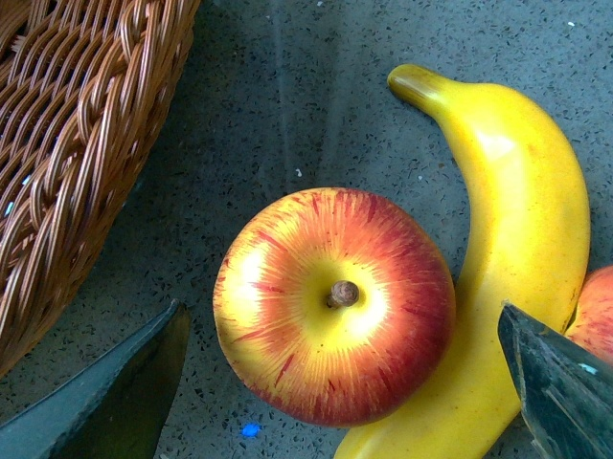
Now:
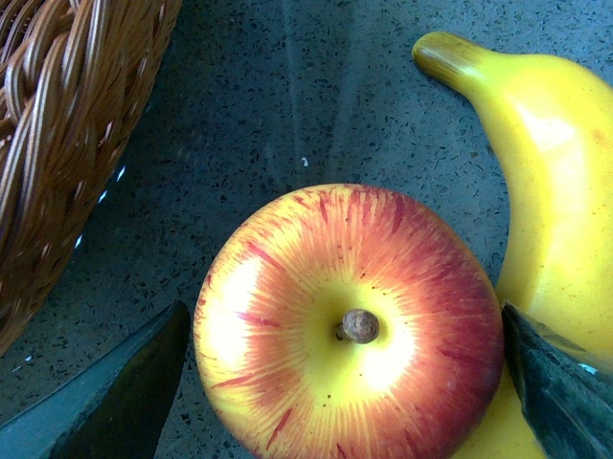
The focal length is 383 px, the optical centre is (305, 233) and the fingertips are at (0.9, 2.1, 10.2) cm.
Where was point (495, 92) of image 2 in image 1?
[455, 114]
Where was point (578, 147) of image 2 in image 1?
[517, 158]
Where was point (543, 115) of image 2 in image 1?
[491, 132]
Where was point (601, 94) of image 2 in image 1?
[534, 115]
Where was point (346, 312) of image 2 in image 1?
[334, 283]
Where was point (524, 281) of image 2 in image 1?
[478, 265]
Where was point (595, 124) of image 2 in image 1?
[530, 139]
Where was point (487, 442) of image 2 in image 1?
[448, 392]
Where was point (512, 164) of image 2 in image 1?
[470, 173]
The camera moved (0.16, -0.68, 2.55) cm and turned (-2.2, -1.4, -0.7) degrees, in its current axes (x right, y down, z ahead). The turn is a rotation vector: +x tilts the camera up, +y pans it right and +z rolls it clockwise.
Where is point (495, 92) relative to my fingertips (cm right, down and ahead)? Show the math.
Match in image 1: (455, 114)
Lens distortion: small
Corrected for the turn = (455, 114) rotated by (2.2, 1.4, 0.7) degrees = (469, 98)
Parallax in x = 469 - 495 = -26 px
Pixels from centre = 469 - 305 = 164 px
Depth = (focal length * move right - pixels from centre * move ahead) / parallax = (383 * 0.16 - 164 * 2.55) / (-26) = (61.28 - 418.2) / (-26) = -356.92 / (-26) = 13.7 cm
Right of the camera = (x - centre x) * depth / focal length = (495 - 305) * 13.7 / 383 = 6.8 cm
Down from the camera = (y - centre y) * depth / focal length = (92 - 233) * 13.7 / 383 = -5.0 cm
From the fingertips = (right, down, depth) - fingertips = (6.8, -5.0, 13.7) - (0.9, 2.1, 10.2) = (5.9, -7.1, 3.5) cm
Between the fingers? no
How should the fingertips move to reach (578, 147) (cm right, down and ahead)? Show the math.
Match in image 1: (517, 158)
Lens distortion: small
Corrected for the turn = (517, 158) rotated by (2.2, 1.4, 0.7) degrees = (532, 144)
Parallax in x = 532 - 578 = -46 px
Pixels from centre = 532 - 305 = 227 px
Depth = (focal length * move right - pixels from centre * move ahead) / parallax = (383 * 0.16 - 227 * 2.55) / (-46) = (61.28 - 578.85) / (-46) = -517.57 / (-46) = 11.3 cm
Right of the camera ~ 8.2 cm
Down from the camera ~ -2.6 cm
From the fingertips = (right, down, depth) - fingertips = (8.2, -2.6, 11.3) - (0.9, 2.1, 10.2) = (7.3, -4.7, 1.1) cm
Between the fingers? no
